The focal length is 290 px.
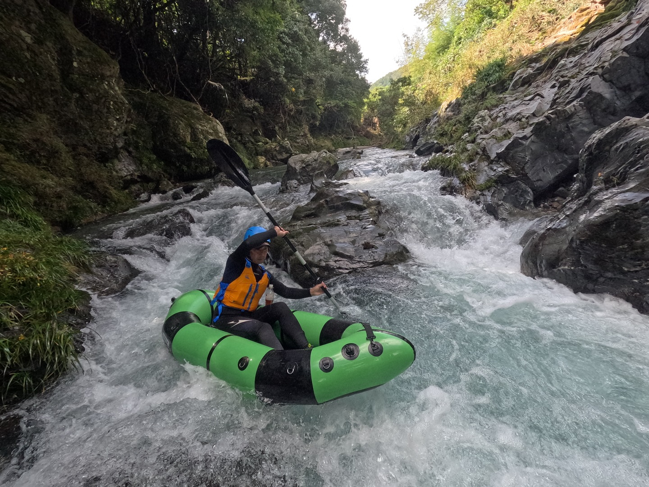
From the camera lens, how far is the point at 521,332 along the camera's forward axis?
9.91ft

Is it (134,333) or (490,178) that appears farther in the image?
(490,178)

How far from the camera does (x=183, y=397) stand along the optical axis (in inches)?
96.5

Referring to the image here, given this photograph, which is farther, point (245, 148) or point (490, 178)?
point (245, 148)

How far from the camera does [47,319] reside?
2785mm

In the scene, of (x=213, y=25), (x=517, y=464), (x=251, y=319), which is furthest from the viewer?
(x=213, y=25)

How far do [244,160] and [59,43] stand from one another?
774cm

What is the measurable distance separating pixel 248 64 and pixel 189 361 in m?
13.6

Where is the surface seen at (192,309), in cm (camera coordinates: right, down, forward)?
(-137, 69, 301)

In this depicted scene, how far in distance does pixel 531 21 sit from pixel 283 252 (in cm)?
1205

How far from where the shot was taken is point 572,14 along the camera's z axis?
336 inches

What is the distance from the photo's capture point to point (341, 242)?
16.4 ft

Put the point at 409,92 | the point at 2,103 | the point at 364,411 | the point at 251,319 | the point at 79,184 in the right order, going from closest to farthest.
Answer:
the point at 364,411, the point at 251,319, the point at 2,103, the point at 79,184, the point at 409,92

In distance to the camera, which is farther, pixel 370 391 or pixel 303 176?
pixel 303 176

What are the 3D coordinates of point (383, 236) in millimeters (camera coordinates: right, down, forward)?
(1059, -126, 5199)

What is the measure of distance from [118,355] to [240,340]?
5.39 ft

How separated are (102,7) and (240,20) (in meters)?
4.18

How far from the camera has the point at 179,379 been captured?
2672 millimetres

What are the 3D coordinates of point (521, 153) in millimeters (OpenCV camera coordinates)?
(4096, -1877, 6000)

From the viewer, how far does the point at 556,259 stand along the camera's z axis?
3.68 meters

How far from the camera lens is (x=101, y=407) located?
2.39m

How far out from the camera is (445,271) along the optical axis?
180 inches

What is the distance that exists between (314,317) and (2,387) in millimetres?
2505
